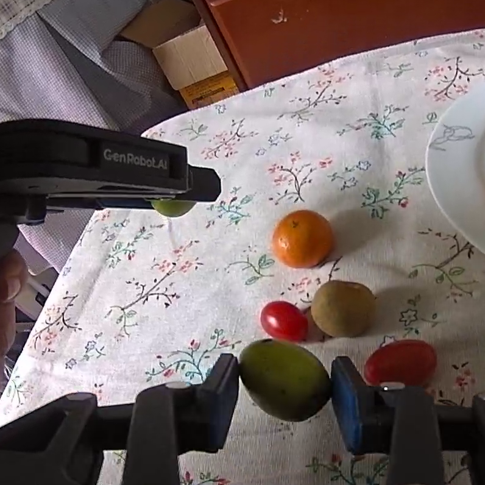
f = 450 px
<question>Cropping in from just one edge, from which edge, top or bottom, would the red tomato @ x=283, y=321 survive longer than the orange @ x=303, y=241? Answer in JSON.</question>
<answer>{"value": "top"}</answer>
<question>If a scanner read this picture from top to bottom, which of the orange @ x=303, y=241 or the red tomato @ x=283, y=321 would get scanned last? Answer in JSON.</question>
<answer>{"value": "the red tomato"}</answer>
